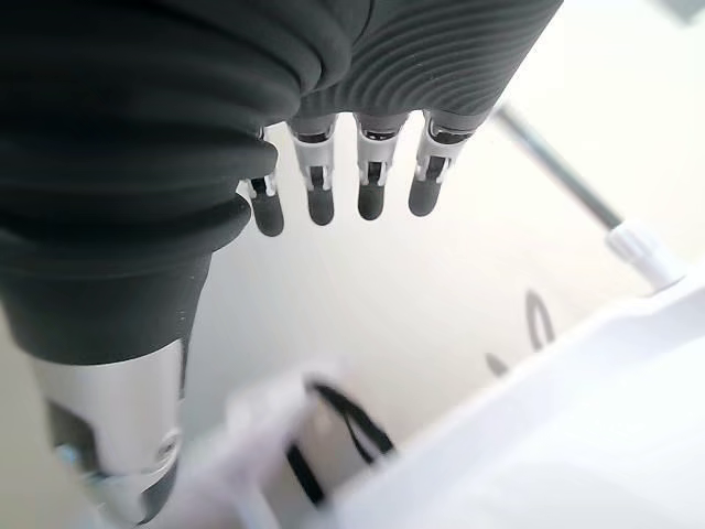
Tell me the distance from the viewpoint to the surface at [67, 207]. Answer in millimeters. 44 millimeters
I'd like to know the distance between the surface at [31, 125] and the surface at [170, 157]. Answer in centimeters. 1.4 centimeters
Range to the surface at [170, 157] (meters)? 0.044 meters
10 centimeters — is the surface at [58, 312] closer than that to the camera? yep
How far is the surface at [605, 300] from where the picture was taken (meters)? 0.410 meters
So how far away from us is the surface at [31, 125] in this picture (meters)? 0.038 meters
